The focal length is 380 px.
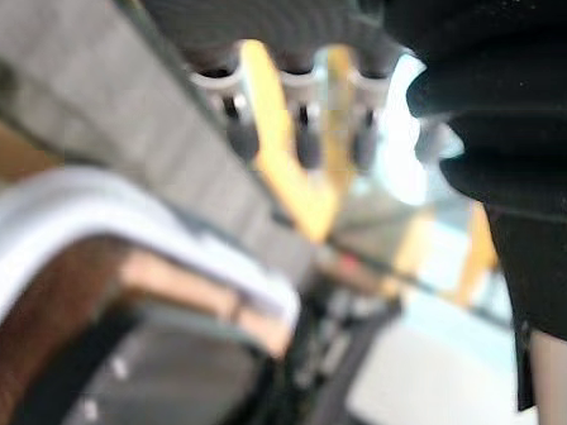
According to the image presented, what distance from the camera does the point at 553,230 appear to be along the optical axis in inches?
2.50

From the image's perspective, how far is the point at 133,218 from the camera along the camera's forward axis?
9.63 inches

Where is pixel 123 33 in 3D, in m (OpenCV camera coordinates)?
(-0.254, -0.285, 0.669)

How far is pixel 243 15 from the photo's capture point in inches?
3.08

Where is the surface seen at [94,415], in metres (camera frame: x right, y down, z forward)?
(-0.129, 0.140, 0.267)

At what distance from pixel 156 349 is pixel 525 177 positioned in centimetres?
28.4

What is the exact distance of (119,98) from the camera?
71.0 centimetres

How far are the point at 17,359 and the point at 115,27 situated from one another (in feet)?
1.899

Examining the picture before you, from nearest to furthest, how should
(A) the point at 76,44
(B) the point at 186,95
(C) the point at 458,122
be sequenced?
(C) the point at 458,122, (A) the point at 76,44, (B) the point at 186,95

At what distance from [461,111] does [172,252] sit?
256mm

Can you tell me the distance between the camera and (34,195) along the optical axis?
20.0 cm

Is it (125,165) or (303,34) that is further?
(125,165)

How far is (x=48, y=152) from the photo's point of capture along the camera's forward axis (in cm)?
65.8

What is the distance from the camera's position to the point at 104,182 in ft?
0.768

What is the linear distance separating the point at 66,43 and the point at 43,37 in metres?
0.031

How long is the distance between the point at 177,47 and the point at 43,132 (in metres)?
0.643

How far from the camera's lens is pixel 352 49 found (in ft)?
0.283

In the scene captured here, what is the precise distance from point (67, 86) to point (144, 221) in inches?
19.28

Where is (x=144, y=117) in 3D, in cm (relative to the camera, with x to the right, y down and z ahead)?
(-25.6, -17.7, 76.3)

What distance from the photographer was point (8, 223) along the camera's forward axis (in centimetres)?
19.0

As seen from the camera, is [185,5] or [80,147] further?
[80,147]

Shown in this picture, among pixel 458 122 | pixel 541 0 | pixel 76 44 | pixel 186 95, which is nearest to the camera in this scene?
pixel 541 0

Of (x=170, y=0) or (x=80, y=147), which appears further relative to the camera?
(x=80, y=147)
